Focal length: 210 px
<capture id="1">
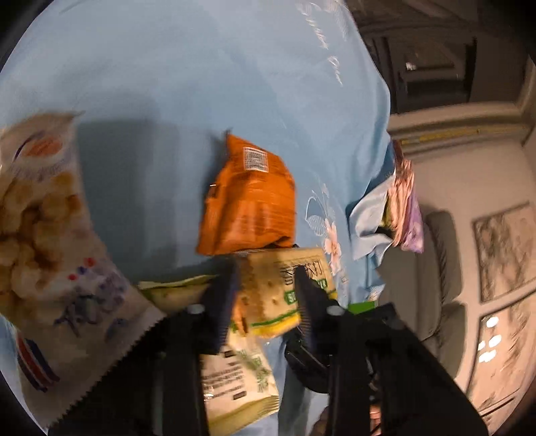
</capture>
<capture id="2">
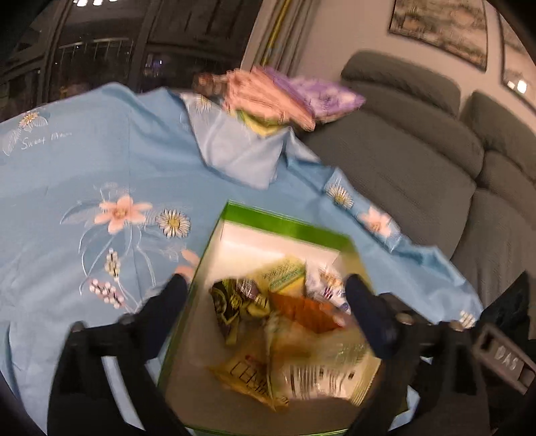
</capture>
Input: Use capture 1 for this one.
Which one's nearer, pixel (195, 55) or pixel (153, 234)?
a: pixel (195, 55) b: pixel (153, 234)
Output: b
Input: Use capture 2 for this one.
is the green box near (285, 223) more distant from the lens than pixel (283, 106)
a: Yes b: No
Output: b
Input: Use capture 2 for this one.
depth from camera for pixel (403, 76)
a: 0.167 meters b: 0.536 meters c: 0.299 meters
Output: b
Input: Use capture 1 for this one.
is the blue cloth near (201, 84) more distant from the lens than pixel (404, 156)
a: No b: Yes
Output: a
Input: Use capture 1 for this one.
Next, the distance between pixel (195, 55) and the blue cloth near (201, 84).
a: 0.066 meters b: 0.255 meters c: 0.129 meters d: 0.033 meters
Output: d
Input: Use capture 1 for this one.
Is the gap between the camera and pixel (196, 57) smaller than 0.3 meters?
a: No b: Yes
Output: b
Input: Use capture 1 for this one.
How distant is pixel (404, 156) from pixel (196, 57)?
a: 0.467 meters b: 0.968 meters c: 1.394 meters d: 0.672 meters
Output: c
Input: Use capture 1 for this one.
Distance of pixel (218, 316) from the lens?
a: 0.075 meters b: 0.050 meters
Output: a
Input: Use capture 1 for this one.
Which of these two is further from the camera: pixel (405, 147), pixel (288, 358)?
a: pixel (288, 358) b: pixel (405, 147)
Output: b
